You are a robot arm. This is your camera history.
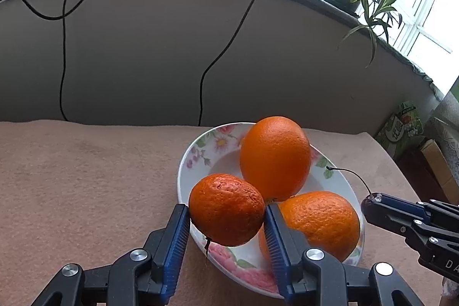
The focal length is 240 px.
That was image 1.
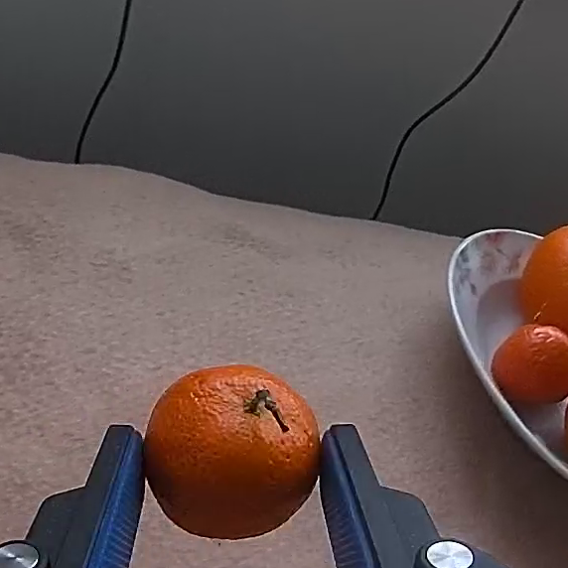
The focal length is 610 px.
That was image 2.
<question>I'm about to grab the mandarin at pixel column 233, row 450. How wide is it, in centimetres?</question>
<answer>3.4 cm</answer>
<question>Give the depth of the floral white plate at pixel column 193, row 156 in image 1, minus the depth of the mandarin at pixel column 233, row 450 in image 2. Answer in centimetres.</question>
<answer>8.7 cm</answer>
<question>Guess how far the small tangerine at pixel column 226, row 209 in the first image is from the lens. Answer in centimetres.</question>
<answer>10.0 cm</answer>
